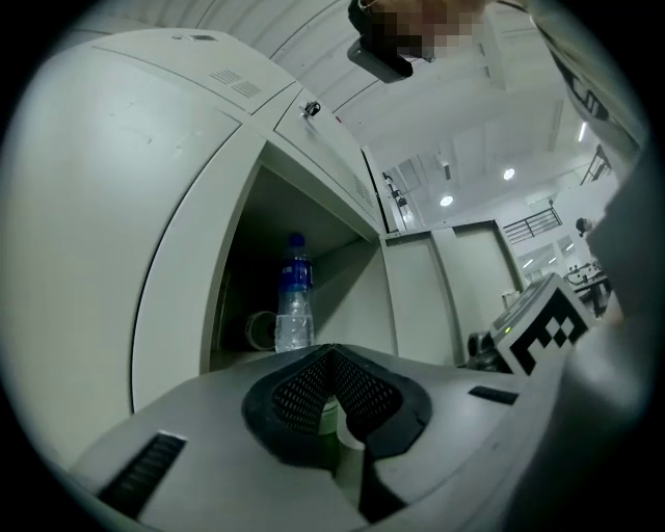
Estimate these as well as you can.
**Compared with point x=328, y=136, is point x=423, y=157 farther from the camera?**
yes

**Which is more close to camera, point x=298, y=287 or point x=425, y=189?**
point x=298, y=287

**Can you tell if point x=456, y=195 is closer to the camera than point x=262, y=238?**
no

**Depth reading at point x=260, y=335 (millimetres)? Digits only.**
284

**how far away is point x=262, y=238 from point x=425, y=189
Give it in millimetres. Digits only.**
5260

